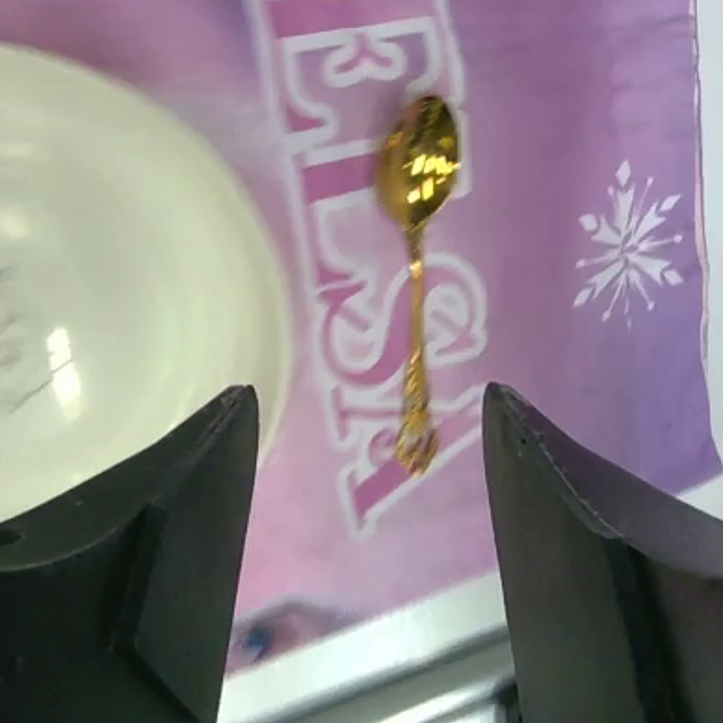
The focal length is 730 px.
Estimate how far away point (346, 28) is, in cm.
26.5
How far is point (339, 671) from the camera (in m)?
0.344
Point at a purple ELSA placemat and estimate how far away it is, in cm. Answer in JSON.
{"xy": [281, 12], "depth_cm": 25.6}
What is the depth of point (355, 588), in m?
0.329
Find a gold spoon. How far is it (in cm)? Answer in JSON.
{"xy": [420, 153], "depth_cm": 27.7}
